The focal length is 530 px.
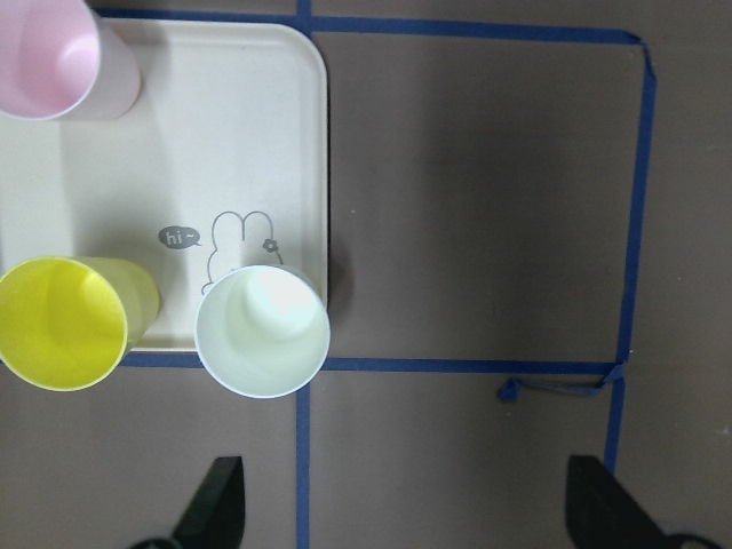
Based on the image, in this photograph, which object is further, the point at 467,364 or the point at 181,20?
the point at 467,364

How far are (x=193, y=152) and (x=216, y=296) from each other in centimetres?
10.5

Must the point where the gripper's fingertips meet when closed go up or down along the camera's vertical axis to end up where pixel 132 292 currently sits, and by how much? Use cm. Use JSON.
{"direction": "up", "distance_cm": 4.7}

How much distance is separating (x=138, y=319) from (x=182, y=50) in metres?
0.178

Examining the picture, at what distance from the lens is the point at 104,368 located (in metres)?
0.323

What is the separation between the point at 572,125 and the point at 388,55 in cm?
13.8

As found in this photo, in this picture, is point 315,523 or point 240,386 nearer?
point 240,386

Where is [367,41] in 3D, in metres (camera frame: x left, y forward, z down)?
(0.002, 0.355, -0.156)

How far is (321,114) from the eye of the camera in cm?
36.1

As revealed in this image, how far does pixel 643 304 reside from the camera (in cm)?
39.9

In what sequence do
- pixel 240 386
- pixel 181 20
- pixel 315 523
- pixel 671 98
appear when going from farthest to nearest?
pixel 315 523 > pixel 671 98 > pixel 181 20 > pixel 240 386

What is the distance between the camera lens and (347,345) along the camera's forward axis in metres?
0.391

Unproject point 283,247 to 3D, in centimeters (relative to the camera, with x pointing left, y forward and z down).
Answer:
(6.2, 37.5, -1.9)

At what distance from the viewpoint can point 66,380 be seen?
31.5 centimetres

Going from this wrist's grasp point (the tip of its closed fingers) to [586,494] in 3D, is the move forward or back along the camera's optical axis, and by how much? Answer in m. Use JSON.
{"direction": "back", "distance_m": 0.028}

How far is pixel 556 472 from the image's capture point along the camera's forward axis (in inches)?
16.41

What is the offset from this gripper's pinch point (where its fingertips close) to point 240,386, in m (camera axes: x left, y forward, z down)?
(0.090, 0.156, 0.009)

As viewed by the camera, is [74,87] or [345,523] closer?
[74,87]

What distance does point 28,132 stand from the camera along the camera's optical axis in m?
0.351

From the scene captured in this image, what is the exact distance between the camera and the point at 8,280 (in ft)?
0.976

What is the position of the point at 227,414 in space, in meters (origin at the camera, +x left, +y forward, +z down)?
(0.107, 0.394, 0.105)

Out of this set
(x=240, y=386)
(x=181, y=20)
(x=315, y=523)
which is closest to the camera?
(x=240, y=386)

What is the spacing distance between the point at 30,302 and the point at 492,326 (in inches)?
12.14

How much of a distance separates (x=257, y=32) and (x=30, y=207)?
195mm

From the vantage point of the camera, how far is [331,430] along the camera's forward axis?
400mm

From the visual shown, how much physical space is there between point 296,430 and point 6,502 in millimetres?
224

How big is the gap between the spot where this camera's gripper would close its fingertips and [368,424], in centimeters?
24.7
